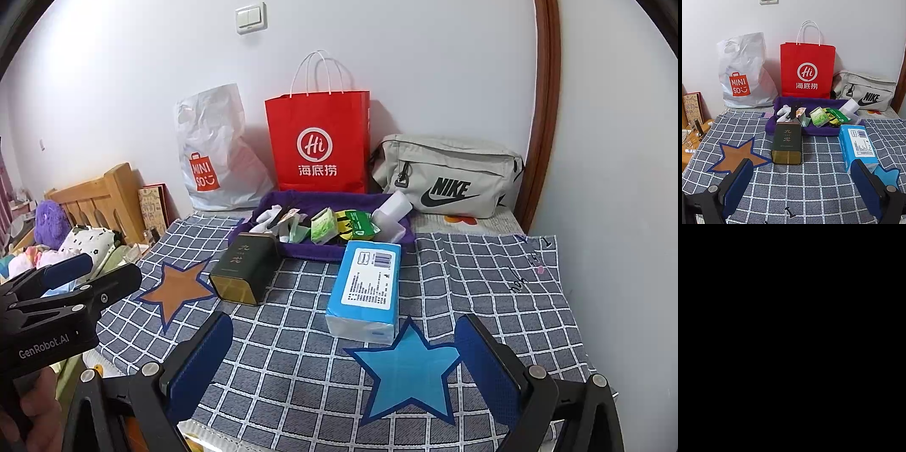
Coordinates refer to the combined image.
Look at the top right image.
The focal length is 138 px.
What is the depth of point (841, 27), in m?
0.535
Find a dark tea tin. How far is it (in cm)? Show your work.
Location: (786, 145)
Endpoints: (772, 143), (801, 143)
Size in pixels = 801 - 772 = 29 px
Actual size ≈ 7.7 cm
Distance from the camera = focal length × actual size / size in pixels = 138 × 7.7 / 29 = 36.6 cm
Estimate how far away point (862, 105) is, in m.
0.624
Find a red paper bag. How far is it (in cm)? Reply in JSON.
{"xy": [807, 73], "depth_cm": 56.1}
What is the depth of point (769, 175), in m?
0.342
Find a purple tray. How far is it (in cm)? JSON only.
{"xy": [779, 104], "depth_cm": 58.6}
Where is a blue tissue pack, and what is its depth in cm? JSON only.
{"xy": [858, 145], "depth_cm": 37.1}
